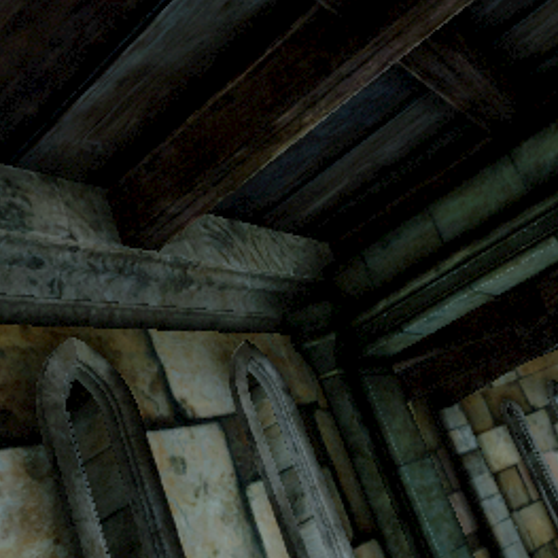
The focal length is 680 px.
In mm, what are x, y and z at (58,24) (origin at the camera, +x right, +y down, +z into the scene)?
(-639, -755, 2214)

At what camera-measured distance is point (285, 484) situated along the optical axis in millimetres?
3268

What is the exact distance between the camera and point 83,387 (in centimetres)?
265

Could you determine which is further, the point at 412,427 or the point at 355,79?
the point at 412,427

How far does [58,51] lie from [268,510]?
1950mm

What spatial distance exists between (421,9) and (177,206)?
1.19 meters

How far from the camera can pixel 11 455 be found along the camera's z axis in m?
2.29

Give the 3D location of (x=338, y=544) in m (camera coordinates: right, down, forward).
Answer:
(0.29, 1.25, 3.10)

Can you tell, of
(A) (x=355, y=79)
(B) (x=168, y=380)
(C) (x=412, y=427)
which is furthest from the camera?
(C) (x=412, y=427)

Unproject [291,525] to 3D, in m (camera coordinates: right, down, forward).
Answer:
(0.07, 1.09, 2.95)

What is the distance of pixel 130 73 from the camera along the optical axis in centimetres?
248

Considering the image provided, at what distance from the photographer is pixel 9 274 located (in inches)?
102

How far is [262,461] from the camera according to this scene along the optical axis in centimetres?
304

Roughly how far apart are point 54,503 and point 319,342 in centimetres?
178

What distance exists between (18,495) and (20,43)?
1388 mm

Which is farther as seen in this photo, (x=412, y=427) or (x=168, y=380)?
(x=412, y=427)

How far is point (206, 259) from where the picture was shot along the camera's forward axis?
329 cm

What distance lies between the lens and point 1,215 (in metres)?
2.56

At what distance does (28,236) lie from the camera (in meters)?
2.61

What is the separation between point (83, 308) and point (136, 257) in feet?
1.06

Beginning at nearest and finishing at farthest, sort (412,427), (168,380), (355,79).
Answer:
1. (355,79)
2. (168,380)
3. (412,427)

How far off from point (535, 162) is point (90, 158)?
6.79ft
